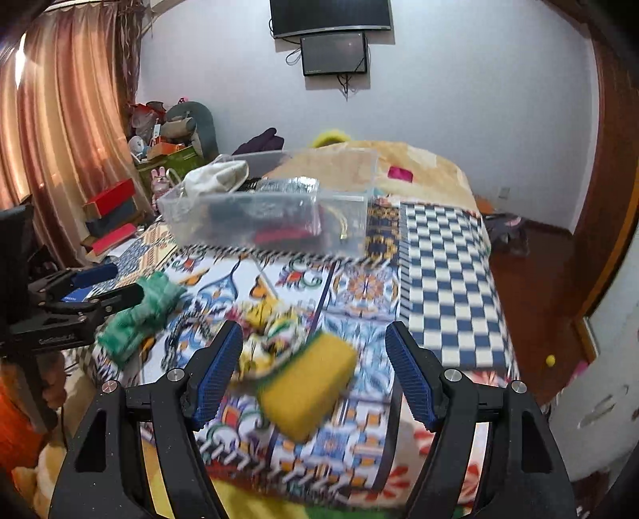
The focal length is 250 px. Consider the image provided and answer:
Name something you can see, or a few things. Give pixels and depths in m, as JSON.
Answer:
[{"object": "yellow sponge", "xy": [307, 391], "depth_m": 0.117}, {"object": "patterned bedspread", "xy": [447, 255], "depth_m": 0.236}]

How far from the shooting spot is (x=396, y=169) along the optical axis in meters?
0.74

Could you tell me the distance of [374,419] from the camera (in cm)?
13.0

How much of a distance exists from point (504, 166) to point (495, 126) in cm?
29.8

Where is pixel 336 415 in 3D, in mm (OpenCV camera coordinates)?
(15, 96, 135)

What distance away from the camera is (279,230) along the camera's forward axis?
248 millimetres

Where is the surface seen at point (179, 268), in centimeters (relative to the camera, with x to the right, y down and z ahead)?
(-16.3, 0.4, 27.4)

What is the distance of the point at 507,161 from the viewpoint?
1.20 metres

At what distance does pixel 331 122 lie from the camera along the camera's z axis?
1.43 metres

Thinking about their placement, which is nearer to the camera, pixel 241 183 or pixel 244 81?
pixel 241 183

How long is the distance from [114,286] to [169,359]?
0.19 m

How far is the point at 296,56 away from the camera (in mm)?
1167

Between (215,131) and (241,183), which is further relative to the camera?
(215,131)

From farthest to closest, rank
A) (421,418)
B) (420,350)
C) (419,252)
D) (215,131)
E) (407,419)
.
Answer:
(215,131) → (419,252) → (407,419) → (420,350) → (421,418)

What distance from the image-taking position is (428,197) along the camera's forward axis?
62.0 cm

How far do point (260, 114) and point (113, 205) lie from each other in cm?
114.4

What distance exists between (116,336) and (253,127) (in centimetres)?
175.8

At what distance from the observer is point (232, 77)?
131.6cm
